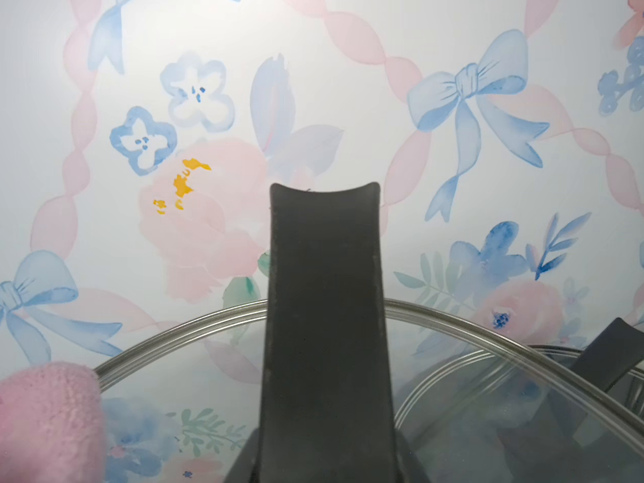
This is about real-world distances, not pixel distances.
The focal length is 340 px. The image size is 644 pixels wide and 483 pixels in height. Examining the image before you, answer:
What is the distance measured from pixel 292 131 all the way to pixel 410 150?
0.14 metres

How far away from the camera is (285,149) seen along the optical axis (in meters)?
0.40

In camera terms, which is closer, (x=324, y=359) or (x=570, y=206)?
(x=324, y=359)

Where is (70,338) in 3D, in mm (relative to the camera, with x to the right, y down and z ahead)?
(-303, 110, 421)

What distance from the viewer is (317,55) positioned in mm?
377

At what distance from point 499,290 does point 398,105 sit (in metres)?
0.28

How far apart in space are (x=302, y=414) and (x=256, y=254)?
35.3cm

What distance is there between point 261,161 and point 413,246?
0.22 metres

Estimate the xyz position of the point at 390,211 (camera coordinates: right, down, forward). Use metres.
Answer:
(0.088, -0.034, 0.434)

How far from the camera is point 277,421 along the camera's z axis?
8.1 centimetres

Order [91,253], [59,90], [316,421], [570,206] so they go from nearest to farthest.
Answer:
[316,421] < [59,90] < [91,253] < [570,206]

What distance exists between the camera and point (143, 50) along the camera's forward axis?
1.168 feet

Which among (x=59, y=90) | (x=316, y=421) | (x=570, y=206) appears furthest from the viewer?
(x=570, y=206)

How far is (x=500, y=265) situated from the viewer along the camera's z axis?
1.553ft

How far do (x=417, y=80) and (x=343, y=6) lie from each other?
0.11 metres

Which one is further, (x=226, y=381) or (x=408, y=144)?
(x=226, y=381)

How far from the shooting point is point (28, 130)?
1.182ft

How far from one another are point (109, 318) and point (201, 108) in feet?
0.85

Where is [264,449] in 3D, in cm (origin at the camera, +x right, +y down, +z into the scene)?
(-1.3, 4.5, 7.8)

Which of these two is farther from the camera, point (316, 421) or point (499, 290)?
point (499, 290)

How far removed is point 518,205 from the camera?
0.45 m

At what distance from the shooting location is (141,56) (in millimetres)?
357

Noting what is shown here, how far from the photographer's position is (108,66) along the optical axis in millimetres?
356
